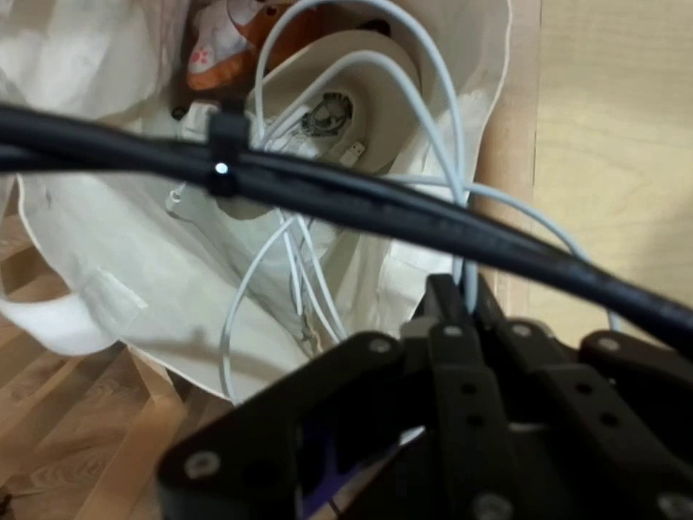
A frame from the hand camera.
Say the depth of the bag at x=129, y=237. 0.303 m
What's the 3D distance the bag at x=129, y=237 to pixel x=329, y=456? 0.235 m
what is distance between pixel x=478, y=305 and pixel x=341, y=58 0.311 m
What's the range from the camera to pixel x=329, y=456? 0.108 m
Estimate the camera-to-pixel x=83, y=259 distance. 0.271 m
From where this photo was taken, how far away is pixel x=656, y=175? 0.304 m
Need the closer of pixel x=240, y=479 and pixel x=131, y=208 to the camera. Pixel x=240, y=479
